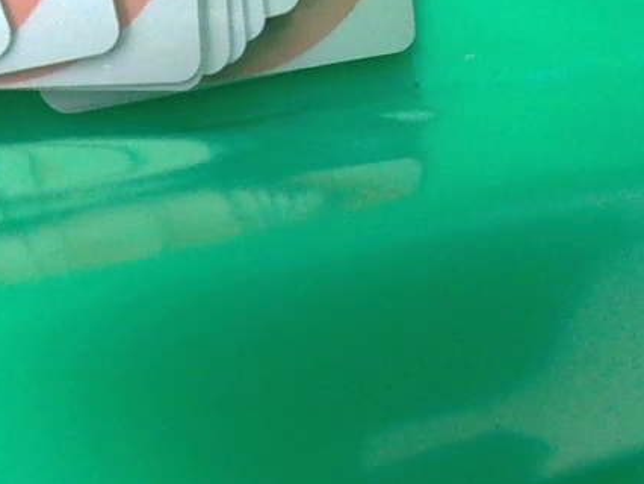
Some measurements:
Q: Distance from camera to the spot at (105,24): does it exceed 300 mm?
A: no
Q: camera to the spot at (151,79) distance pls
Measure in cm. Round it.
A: 12 cm
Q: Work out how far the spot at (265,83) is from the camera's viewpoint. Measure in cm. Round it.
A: 13 cm
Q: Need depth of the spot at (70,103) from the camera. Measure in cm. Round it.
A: 12 cm
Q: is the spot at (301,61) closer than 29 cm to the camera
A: yes
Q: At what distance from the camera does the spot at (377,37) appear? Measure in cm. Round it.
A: 13 cm
